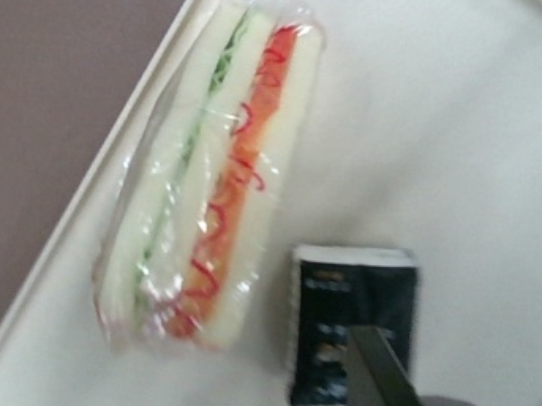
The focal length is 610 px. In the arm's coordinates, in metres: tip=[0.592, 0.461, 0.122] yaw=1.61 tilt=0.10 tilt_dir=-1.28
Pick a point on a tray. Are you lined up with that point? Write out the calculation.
Tray: pixel (492, 135)
Spot straight below the gripper: (191, 280)
Error right in the picture ≈ 0.123 m
Error up in the picture ≈ 0.026 m
Picture right, in the arm's axes = (cos(yaw), sin(yaw)) = (cos(1.61), sin(1.61)) = (-0.039, 0.999)
Picture up, in the arm's axes = (-sin(yaw), cos(yaw)) = (-0.999, -0.039)
Move = error right × picture right + error up × picture up = 0.123 × (-0.039, 0.999) + 0.026 × (-0.999, -0.039) = (-0.031, 0.122) m
Goal = tip + move = (0.592, 0.461) + (-0.031, 0.122) = (0.561, 0.583) m
Distance to move = √((-0.031)² + 0.122²) = 0.126 m
Lined up (within 0.02 m)? 0.126 ≥ 0.02, so no
